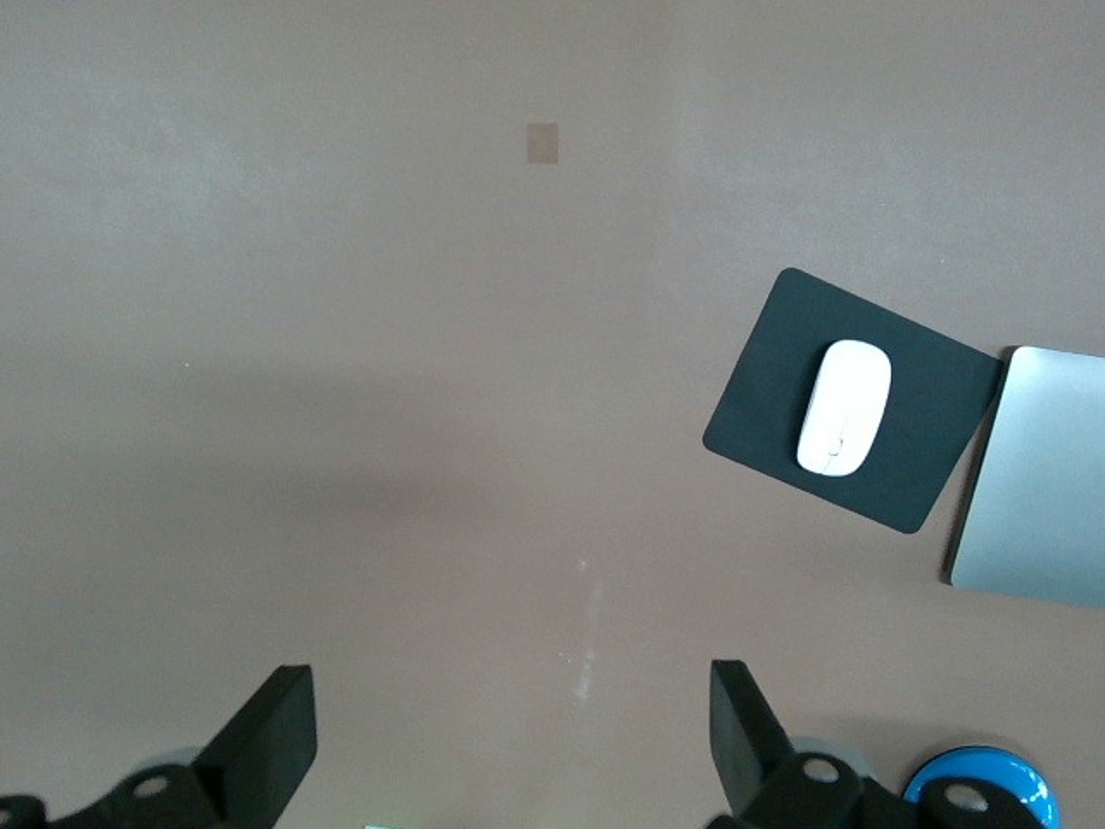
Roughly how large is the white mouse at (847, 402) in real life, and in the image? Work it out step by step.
Physical span ≈ 10.9 cm
Edges: (827, 474), (864, 343)
Apparent span = √((864 - 827)² + (474 - 343)²) = 136 px
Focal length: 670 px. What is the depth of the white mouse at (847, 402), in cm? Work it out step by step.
Depth = focal length × physical span / apparent span = 670 × 10.9 / 136 = 53.7 cm
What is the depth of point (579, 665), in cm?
60.8
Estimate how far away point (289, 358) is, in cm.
55.9
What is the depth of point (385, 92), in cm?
51.5
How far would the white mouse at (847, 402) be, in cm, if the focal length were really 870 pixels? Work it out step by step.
Depth = focal length × physical span / apparent span = 870 × 10.9 / 136 = 69.7 cm
